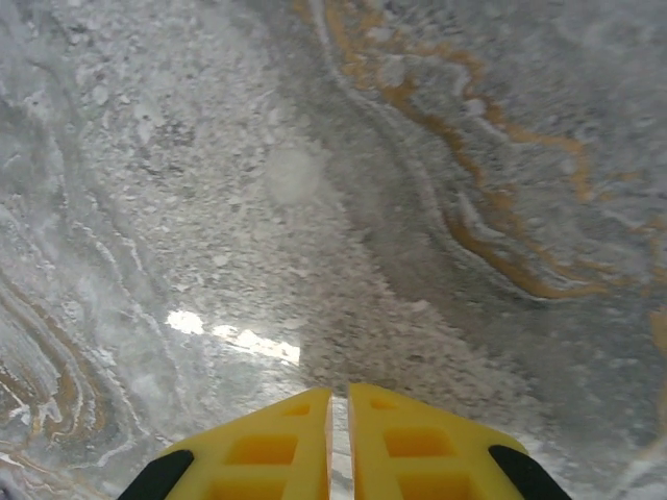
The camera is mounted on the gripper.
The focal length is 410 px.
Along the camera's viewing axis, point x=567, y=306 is 82mm out.
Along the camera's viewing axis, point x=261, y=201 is 90mm out.
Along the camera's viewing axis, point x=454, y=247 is 84mm out.
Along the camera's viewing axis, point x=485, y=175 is 79mm out.
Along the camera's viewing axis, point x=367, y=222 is 86mm out.
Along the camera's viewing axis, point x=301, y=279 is 93mm out.
